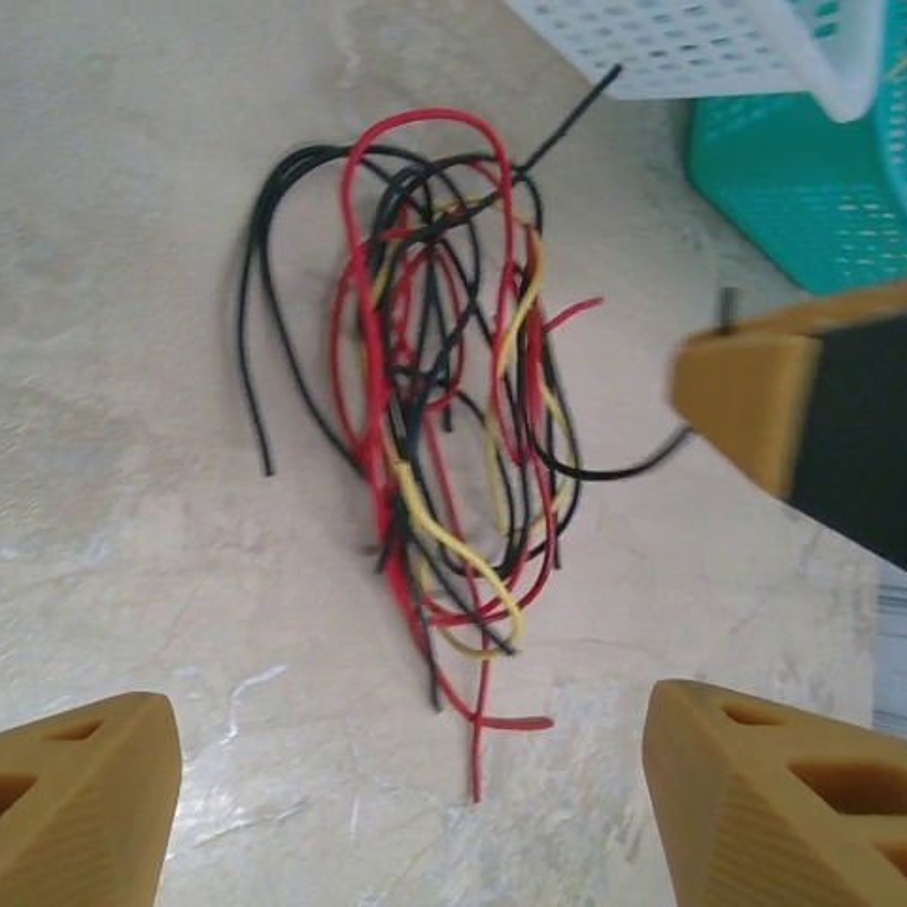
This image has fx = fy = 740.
If air were blown at the teal basket at column 894, row 193 from the photo's middle outward, which way would the teal basket at column 894, row 193 be pushed, left or right?
Answer:
Right
Suppose the photo fades out column by column, beginning on the left. Is the white basket at column 681, row 48 gone before the middle of the picture?
Answer:
No
